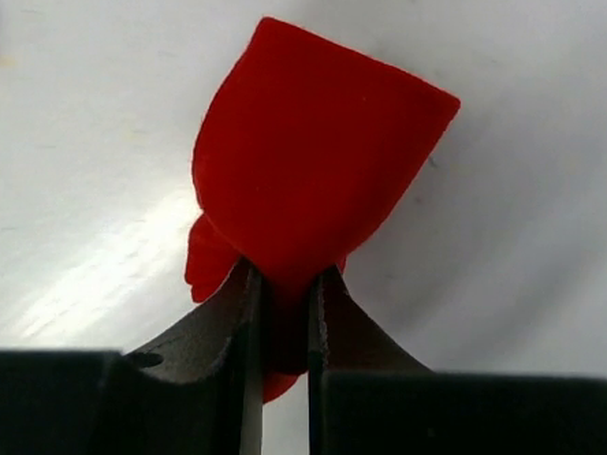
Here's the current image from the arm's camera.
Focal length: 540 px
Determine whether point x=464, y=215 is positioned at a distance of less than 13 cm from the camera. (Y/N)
N
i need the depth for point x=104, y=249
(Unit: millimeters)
Somewhere near 212 mm.
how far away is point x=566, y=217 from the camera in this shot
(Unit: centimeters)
That's 20.6 cm.
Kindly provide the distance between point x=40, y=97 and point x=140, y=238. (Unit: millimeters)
Around 68 mm, point to point.
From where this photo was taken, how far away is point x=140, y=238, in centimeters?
I'd estimate 21.1 cm.
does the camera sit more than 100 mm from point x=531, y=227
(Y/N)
Y
